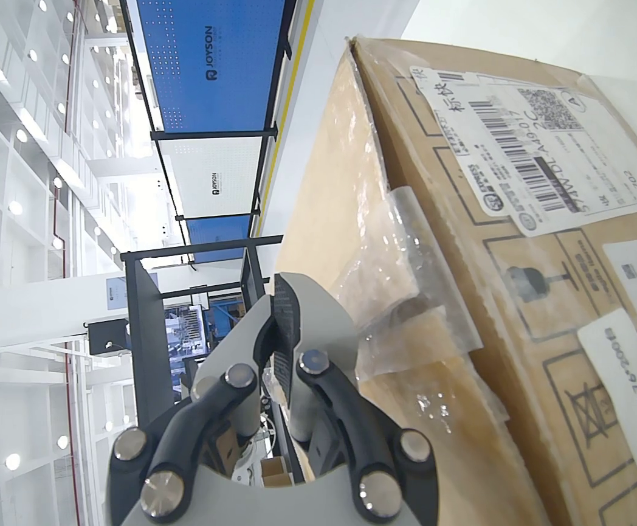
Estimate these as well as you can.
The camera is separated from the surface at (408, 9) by 116.4 cm.
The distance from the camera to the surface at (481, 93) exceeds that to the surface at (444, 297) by 3.5 cm.
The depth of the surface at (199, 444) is 5.9 cm.
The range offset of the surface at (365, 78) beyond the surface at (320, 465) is 3.8 cm.
